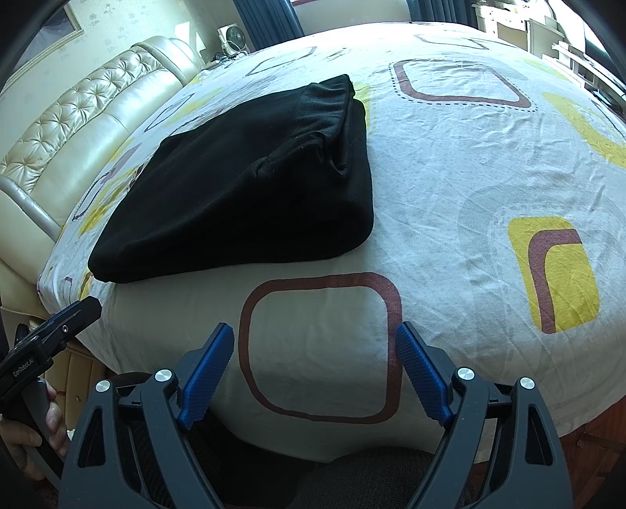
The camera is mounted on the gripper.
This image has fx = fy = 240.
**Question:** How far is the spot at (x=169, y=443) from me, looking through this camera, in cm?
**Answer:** Around 4.1cm.

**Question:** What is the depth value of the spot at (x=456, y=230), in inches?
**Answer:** Around 5.3in.

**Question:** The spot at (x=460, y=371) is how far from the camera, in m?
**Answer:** Around 0.069m.

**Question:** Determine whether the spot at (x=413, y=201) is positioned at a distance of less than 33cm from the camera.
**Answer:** Yep.

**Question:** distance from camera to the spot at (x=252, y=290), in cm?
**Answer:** Around 16.0cm.

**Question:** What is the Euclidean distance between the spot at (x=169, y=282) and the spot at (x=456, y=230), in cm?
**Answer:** Around 23.6cm.

